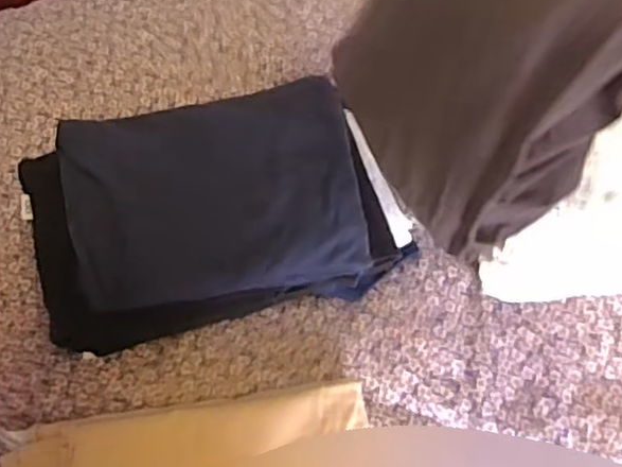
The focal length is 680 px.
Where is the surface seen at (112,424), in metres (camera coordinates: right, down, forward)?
(-0.155, 0.146, 0.517)

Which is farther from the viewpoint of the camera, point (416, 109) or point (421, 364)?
point (421, 364)

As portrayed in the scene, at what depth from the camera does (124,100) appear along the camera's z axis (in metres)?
0.662

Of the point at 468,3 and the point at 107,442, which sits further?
the point at 107,442

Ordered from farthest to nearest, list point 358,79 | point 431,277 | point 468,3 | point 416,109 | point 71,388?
point 431,277 > point 71,388 > point 358,79 > point 416,109 > point 468,3

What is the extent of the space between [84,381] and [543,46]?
0.430 metres

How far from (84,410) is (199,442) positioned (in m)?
0.108

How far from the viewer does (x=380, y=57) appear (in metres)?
0.477

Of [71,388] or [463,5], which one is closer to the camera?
[463,5]

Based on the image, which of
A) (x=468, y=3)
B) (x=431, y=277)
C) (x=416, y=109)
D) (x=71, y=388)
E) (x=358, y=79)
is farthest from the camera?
(x=431, y=277)

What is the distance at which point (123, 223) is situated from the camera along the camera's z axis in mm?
512

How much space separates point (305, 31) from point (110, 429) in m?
0.432

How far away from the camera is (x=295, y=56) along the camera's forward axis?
695 mm

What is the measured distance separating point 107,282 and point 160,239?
0.178 feet

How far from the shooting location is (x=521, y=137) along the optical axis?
0.394m

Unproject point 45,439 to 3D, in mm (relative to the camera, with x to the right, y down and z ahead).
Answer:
(-207, 159, 512)

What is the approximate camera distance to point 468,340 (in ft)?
2.019

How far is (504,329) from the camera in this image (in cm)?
62.2

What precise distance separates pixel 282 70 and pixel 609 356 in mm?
391

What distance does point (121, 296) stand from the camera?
0.493m

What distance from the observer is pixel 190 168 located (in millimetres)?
535

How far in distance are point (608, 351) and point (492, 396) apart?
111 mm

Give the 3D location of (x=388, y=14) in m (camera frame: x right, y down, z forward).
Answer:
(0.050, -0.149, 0.467)
